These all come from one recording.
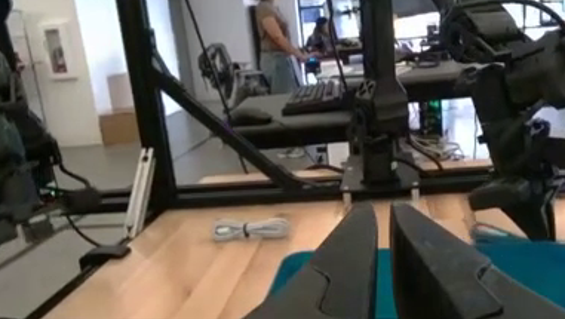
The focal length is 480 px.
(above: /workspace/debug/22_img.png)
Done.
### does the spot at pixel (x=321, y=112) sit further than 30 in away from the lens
yep

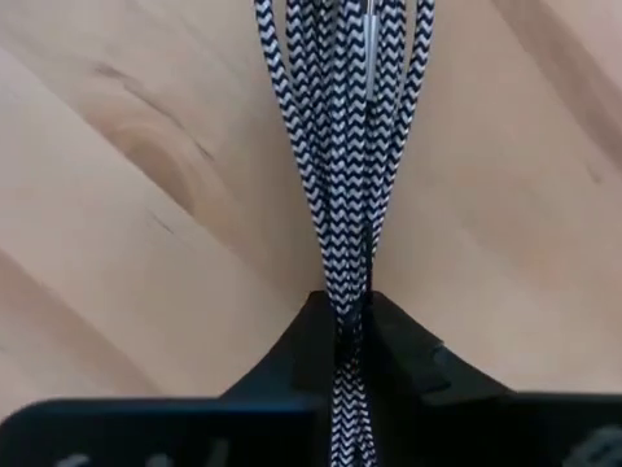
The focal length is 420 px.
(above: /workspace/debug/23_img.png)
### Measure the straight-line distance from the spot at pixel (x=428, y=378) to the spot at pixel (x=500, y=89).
Around 3.3 in, point to point.

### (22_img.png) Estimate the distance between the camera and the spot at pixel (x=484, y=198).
That's 17.9 in.

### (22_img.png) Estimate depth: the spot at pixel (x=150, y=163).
Roughly 31.6 in.

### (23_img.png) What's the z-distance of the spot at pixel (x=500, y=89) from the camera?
The camera is 4.4 in from the spot at pixel (x=500, y=89).

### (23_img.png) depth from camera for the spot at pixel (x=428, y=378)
2.5 in from the camera.

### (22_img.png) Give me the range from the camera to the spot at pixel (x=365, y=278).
2.7 in, roughly.

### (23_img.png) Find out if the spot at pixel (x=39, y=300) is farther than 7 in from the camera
nope

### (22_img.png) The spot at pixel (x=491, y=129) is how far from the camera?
Around 19.2 in.

